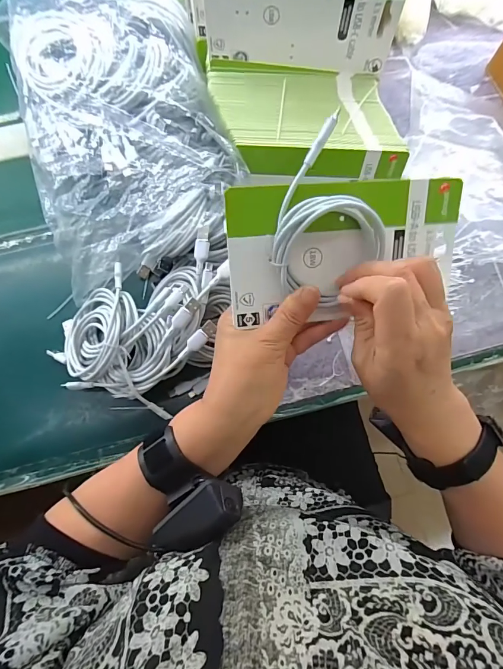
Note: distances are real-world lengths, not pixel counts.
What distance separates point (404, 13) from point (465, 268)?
35.0 cm

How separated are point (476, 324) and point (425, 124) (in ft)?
0.830

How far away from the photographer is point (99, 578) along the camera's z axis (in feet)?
0.881

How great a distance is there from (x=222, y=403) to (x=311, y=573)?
0.416ft

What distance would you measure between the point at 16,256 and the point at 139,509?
1.136 ft

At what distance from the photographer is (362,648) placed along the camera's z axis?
0.621 ft

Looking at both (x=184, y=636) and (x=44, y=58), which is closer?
(x=184, y=636)

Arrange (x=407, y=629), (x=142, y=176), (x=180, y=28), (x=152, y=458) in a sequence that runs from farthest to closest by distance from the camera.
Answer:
(x=180, y=28) → (x=142, y=176) → (x=152, y=458) → (x=407, y=629)

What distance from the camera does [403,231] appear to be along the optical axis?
28.4 cm

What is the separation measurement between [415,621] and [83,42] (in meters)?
0.555

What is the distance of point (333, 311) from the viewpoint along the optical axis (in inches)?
11.88

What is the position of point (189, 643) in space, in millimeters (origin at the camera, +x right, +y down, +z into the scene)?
(-32, 158, 184)

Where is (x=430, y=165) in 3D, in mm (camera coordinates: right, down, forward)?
(224, -210, 470)

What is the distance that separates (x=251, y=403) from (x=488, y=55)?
59.7 centimetres

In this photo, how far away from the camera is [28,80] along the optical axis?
1.272ft

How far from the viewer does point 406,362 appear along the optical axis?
0.239m

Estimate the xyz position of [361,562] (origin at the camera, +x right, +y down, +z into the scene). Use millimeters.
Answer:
(73, 152, 241)

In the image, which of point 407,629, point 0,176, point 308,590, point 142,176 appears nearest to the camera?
point 407,629

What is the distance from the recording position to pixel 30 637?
20.9 centimetres

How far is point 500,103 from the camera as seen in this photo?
506mm

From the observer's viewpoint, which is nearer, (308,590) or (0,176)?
(308,590)

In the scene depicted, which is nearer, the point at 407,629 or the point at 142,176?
the point at 407,629

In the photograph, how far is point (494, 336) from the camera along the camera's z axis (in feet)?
1.420
